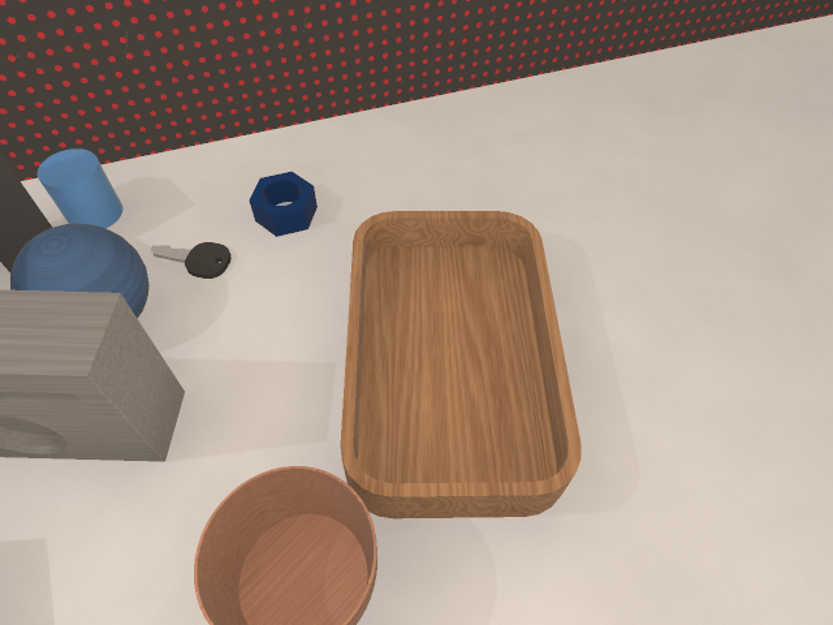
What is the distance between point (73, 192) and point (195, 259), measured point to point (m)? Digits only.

0.071

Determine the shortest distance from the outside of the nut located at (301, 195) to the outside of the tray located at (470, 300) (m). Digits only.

0.040

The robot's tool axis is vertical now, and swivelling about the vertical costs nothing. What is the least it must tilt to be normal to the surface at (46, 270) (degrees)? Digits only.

25

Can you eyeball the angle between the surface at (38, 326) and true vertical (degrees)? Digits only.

90

